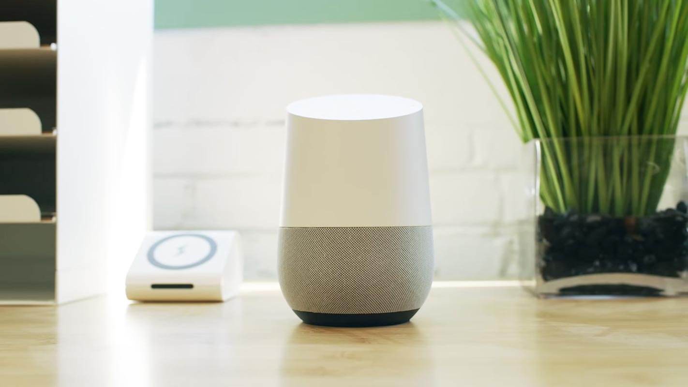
> Could you tell me how far apart the speaker white top near (355, 163) and the wireless charger near (186, 267) really are?
Options: 5.9 centimetres | 26.6 centimetres | 12.6 centimetres
26.6 centimetres
> What's the camera's distance to the google home speaker near (355, 210)?
Options: 84.8 centimetres | 59.4 centimetres
59.4 centimetres
> Kindly provide the distance between the google home speaker near (355, 210) and the black base of speaker near (355, 319).
Options: 3.3 centimetres | 6.9 centimetres
6.9 centimetres
